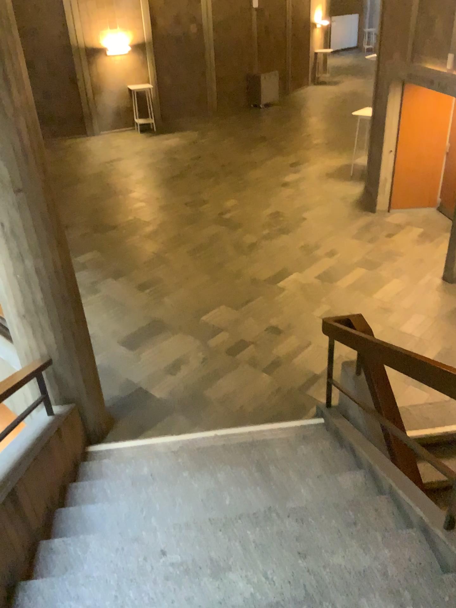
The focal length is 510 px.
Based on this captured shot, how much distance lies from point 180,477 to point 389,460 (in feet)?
4.48

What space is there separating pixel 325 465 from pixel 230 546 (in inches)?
41.0

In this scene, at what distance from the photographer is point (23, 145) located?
297 cm

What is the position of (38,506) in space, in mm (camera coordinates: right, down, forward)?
(-1040, 1147, 2783)

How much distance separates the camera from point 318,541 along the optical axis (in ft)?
8.22

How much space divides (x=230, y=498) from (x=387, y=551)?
975 millimetres

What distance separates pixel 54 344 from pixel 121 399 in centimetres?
134

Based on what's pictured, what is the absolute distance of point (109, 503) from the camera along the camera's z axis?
3121 millimetres

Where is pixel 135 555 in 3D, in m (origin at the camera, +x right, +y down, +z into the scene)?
(-0.46, 1.28, 2.51)

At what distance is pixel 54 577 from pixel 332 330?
227 cm

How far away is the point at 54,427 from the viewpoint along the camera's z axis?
3285 mm

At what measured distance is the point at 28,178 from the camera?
305 cm

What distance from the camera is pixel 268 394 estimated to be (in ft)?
15.4

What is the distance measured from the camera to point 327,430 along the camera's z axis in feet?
13.1

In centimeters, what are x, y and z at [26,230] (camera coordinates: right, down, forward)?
(-127, -42, 319)

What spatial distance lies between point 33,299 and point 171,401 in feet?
5.84

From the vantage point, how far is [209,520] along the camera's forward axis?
280 cm

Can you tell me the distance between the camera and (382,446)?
3.38 metres
